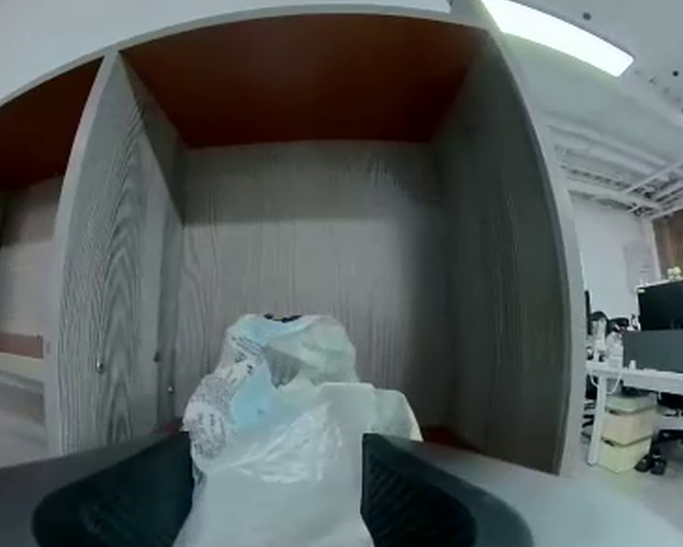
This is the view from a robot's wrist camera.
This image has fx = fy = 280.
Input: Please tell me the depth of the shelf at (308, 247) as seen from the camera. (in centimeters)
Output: Estimated at 24.4 centimeters.
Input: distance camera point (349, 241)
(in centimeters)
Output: Roughly 24.8 centimeters.
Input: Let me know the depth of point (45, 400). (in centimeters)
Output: Estimated at 8.3 centimeters.
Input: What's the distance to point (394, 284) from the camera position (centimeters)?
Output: Maybe 24.5 centimeters.
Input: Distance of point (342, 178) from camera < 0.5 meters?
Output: Yes
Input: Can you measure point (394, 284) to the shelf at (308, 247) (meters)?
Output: It's about 0.080 meters.
